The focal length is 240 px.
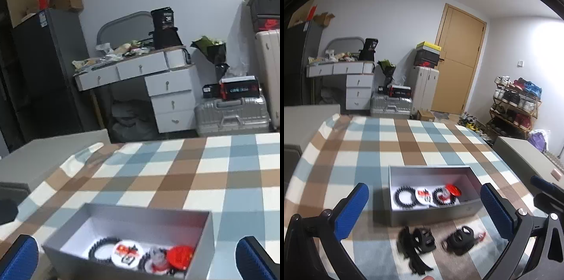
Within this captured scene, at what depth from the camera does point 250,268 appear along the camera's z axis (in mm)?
86

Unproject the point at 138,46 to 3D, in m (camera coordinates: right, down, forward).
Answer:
(-0.008, -0.758, 1.869)

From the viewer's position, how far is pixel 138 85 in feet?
7.41

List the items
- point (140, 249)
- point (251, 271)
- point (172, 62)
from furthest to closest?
point (172, 62), point (140, 249), point (251, 271)

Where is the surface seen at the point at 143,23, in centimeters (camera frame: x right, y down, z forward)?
(3.6, -103.7, 200.5)

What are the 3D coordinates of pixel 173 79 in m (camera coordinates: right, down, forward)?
(0.244, -0.442, 1.739)

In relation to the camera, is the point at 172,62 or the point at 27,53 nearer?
the point at 172,62

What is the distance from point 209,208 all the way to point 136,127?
175.1 centimetres

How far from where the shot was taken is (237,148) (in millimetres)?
526

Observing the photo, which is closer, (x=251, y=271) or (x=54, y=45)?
(x=251, y=271)

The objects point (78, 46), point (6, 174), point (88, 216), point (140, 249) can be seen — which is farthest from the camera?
point (78, 46)

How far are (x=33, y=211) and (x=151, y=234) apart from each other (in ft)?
1.01

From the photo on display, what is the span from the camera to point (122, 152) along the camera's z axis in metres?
0.68

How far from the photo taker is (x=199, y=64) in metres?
1.99

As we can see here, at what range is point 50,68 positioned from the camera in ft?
6.61

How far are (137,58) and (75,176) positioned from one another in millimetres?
1350

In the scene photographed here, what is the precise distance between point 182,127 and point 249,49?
92.7cm

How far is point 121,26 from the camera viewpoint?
2088 mm

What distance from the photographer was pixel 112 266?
0.666 ft

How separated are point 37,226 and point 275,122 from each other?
5.278ft

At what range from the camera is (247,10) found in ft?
5.63

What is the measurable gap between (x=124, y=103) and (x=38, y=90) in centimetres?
84.2

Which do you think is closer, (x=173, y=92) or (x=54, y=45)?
(x=173, y=92)
